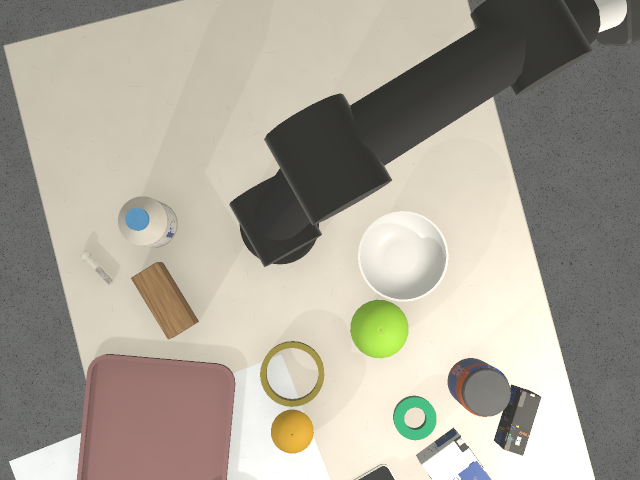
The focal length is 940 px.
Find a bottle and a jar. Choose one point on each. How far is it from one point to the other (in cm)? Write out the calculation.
Bottle: at (147, 222), depth ≈ 125.2 cm
Jar: at (479, 387), depth ≈ 124.7 cm
Gap in the image plane ≈ 49.0 cm
Depth gap = 125.2 - 124.7 = 0.5 cm
Straight-line distance = √(gap in the image plane² + depth gap²) = √(49.0² + 0.5²) = 49.0 cm
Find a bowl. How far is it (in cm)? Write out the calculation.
Pixel: (403, 256)
Edge pixels: (371, 224), (434, 287)
Size in pixels = √((434 - 371)² + (287 - 224)²) = 89 px
True size ≈ 12.8 cm
Depth = focal length × true size / size in pixels = 940 × 12.8 / 89 = 135.2 cm
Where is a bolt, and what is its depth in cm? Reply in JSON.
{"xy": [96, 267], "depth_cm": 137.6}
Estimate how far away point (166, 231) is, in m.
1.306
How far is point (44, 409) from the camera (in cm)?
208.4
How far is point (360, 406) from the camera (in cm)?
138.2
